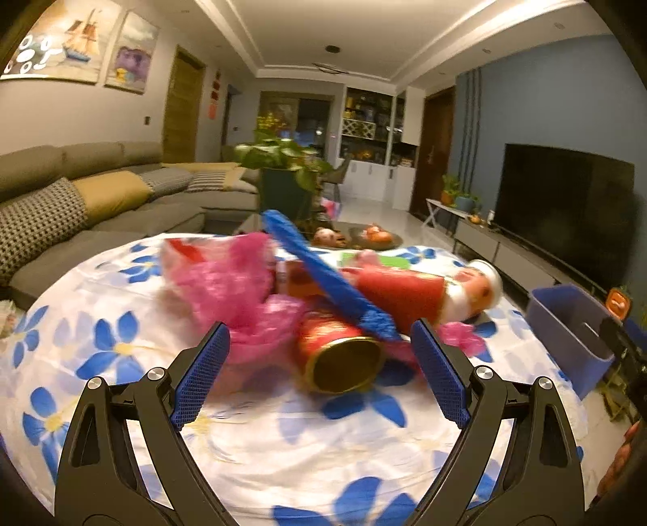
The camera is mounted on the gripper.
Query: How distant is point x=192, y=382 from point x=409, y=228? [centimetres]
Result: About 329 centimetres.
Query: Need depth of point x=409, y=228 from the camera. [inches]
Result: About 122 inches.
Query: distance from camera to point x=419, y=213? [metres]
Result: About 3.92 metres.
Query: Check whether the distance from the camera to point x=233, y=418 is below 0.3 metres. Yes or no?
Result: Yes.
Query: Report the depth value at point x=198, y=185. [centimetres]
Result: About 192 centimetres.
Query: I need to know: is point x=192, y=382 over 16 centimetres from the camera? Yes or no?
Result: No.
